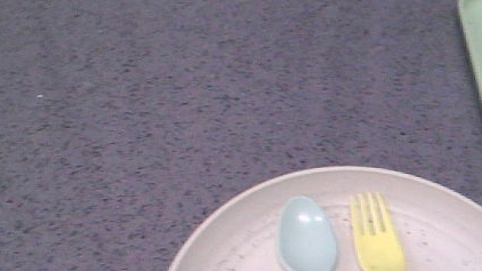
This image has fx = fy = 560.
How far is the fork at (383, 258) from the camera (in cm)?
31.1
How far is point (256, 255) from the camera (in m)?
0.313
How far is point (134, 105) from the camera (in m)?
0.390
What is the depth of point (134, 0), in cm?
47.1
